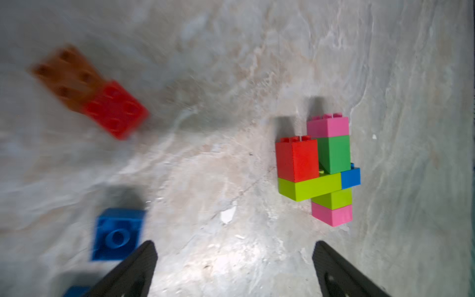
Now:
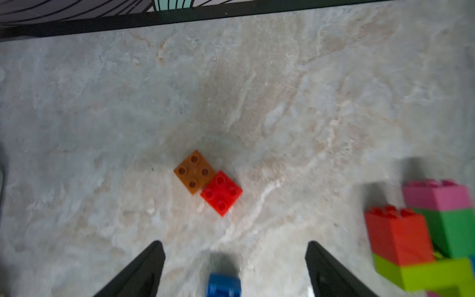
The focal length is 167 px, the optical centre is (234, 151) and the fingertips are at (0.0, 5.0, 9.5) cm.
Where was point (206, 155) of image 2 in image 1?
[95, 61]
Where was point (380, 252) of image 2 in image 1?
[283, 174]
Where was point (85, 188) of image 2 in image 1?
out of view
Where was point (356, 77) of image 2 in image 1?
[283, 6]
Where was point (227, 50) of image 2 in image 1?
out of view
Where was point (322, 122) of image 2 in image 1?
[247, 47]
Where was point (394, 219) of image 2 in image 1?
[296, 142]
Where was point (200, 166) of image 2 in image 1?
[78, 69]
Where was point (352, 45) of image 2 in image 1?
out of view
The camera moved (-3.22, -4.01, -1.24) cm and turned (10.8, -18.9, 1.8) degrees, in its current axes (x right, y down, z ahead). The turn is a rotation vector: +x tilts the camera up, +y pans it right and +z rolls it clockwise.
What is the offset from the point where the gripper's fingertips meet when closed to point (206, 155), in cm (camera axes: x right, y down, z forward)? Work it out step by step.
Same point in image 1: (95, 61)
Lens distortion: small, but non-square pixels can throw off triangulation
Depth ≈ 19.2 cm
Right of the camera = (x - centre x) × depth / focal length = (206 - 234) × 19.2 / 167 = -3.2 cm
Down from the camera = (y - centre y) × depth / focal length = (155 - 151) × 19.2 / 167 = 0.5 cm
Offset = (right, down, depth) - fingertips = (-3.2, 0.5, 19.2) - (0.0, 5.0, 9.5) = (-3.2, -4.5, 9.7) cm
Would the fingertips close on that exact spot? no
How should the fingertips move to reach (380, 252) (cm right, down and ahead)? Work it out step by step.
Same point in image 1: (283, 174)
Lens distortion: small, but non-square pixels can throw off triangulation
Depth ≈ 17.0 cm
Right of the camera ≈ 15.0 cm
Down from the camera ≈ 9.6 cm
Offset = (right, down, depth) - fingertips = (15.0, 9.6, 17.0) - (0.0, 5.0, 9.5) = (15.0, 4.6, 7.5) cm
Would the fingertips close on that exact spot? no
